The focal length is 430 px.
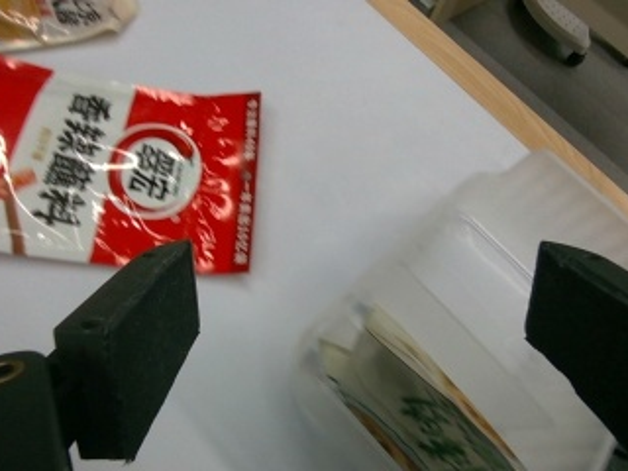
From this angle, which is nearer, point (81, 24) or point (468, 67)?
point (81, 24)

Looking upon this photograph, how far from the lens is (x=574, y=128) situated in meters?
1.465

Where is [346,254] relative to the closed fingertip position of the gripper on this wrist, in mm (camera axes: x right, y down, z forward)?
(13, 8, 209)

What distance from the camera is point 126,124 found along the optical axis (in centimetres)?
32.0

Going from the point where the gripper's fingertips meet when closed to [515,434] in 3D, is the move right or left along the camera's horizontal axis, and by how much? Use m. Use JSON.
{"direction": "right", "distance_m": 0.126}

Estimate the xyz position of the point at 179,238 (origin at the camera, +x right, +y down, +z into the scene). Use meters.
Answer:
(-0.090, 0.002, 0.290)

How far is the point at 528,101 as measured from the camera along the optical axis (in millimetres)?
1478

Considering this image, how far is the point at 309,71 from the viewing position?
0.402 metres

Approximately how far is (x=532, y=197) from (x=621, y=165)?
1.451 metres

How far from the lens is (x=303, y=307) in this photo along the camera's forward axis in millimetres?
293

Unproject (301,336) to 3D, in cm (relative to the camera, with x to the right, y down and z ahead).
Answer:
(-0.8, 6.7, 28.3)

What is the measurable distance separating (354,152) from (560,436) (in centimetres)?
26.6

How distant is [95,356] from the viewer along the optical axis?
6.2 centimetres

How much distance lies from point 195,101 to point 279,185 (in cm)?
9.9

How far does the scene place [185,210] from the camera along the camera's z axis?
0.300 metres

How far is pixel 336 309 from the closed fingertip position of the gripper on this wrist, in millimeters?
191

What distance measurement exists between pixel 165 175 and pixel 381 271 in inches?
6.84

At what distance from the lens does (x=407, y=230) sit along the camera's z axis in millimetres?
345

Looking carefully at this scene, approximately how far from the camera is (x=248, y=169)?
320 mm

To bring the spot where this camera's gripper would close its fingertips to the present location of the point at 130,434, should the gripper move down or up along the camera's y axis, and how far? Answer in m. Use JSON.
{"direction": "down", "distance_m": 0.025}

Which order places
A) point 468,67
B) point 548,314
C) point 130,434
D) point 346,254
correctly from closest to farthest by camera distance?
point 130,434 → point 548,314 → point 346,254 → point 468,67

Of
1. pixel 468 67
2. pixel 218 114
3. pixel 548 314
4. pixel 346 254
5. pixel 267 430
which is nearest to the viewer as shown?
pixel 548 314

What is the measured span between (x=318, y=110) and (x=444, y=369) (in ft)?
0.785

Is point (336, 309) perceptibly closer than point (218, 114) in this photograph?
Yes

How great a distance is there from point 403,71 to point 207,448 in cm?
38.0

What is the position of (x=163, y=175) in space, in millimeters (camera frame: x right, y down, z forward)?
(-108, -43, 310)

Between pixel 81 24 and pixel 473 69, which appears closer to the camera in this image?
pixel 81 24
